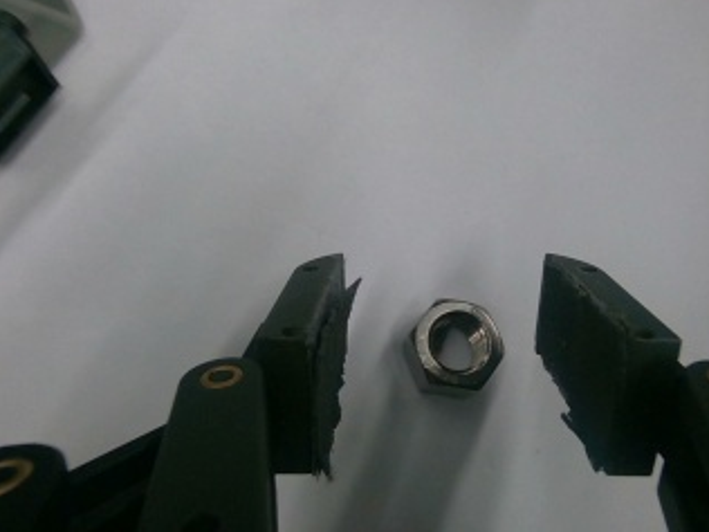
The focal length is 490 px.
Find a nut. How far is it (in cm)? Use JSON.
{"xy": [458, 315], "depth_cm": 11.7}
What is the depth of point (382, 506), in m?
0.110
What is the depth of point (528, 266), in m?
0.140
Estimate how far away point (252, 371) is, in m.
0.067
